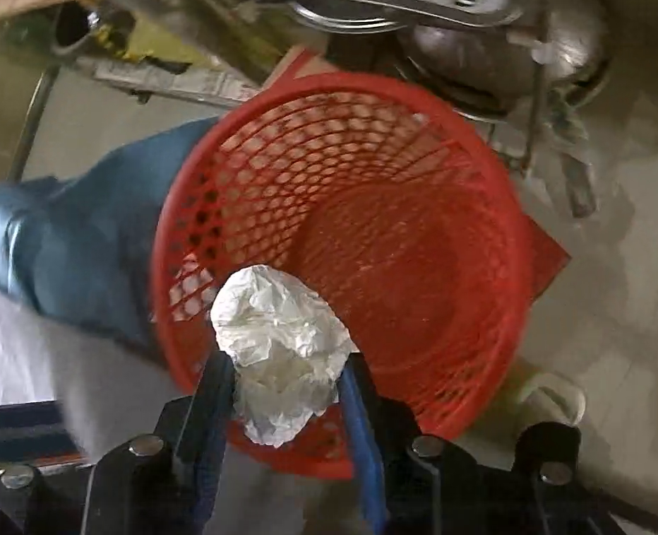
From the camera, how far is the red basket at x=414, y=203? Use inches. 13.6 inches
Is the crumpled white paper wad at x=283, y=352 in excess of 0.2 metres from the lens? no
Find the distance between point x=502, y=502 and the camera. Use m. 0.073 metres
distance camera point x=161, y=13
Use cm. 37.2 centimetres
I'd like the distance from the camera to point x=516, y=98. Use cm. 48.6 centimetres
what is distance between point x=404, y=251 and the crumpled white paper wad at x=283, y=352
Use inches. 9.6 inches
